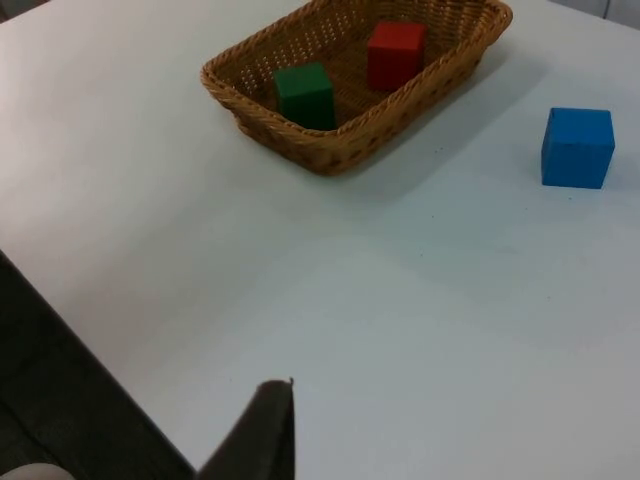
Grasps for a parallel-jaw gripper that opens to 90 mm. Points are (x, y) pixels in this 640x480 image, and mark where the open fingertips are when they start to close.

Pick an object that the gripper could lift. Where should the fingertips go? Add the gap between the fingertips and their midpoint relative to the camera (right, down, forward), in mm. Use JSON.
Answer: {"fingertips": [[530, 150], [617, 155]], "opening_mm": 72, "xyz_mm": [226, -93, 545]}

